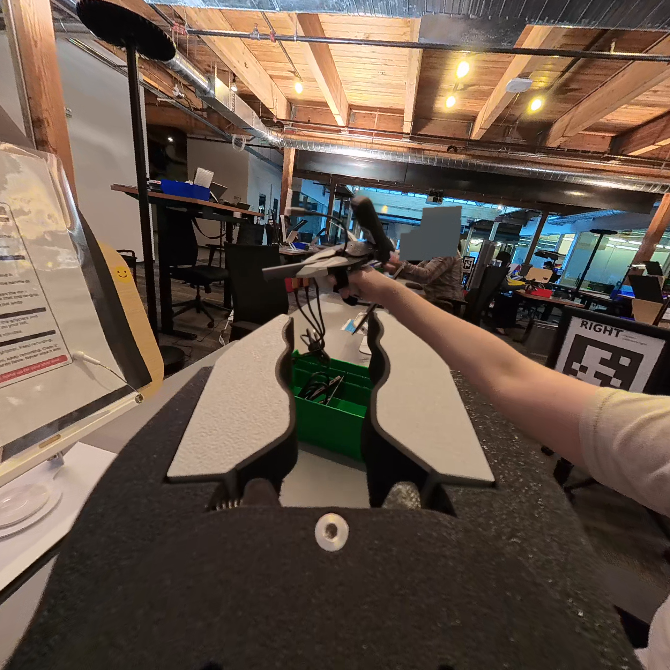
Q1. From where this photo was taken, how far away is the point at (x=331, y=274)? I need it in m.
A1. 0.493

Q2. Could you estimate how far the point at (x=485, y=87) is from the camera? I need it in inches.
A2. 163.3

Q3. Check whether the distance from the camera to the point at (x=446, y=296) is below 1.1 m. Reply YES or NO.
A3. NO.

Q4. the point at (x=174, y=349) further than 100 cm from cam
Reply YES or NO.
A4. YES.

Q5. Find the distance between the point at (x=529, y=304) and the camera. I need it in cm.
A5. 486.7

